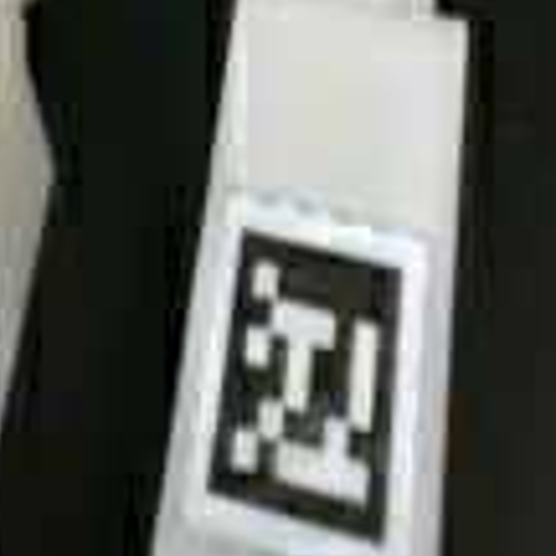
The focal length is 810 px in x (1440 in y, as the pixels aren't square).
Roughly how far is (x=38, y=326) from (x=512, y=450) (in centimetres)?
7.6

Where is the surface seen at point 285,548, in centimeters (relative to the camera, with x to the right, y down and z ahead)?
(0.1, 1.7, 8.9)

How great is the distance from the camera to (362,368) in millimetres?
96

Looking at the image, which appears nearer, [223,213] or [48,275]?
[223,213]

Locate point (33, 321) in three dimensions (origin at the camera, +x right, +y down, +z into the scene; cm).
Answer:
(-4.0, 0.4, 13.2)

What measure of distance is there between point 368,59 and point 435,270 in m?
0.019

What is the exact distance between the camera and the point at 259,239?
0.100 metres

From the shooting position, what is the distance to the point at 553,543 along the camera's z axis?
0.399 ft

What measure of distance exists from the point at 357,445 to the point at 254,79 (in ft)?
0.103

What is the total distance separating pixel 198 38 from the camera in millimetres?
148

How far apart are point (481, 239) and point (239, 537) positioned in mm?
63

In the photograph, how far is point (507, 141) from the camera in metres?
0.142

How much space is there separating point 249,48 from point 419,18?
0.023m

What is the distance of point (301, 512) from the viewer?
91 mm

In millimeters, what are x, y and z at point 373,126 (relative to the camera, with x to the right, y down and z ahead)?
(12, -11, 105)

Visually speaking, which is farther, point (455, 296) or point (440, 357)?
point (455, 296)

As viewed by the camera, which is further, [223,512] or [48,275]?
[48,275]

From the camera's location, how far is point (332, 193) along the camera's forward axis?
10.2 centimetres

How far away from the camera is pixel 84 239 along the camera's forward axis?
13.6 cm

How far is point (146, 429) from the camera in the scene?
0.414 ft

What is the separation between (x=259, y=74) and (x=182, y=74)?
0.041 meters
